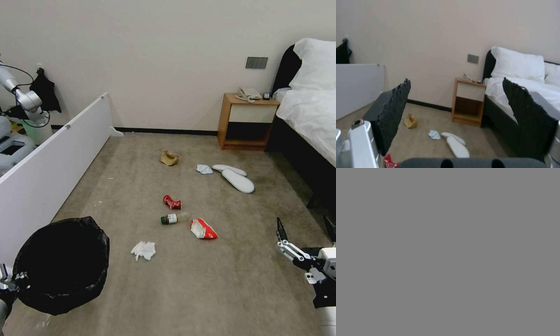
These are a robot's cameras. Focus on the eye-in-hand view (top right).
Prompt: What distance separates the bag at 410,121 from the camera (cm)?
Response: 124.8 centimetres

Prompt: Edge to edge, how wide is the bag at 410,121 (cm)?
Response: 14.5 centimetres

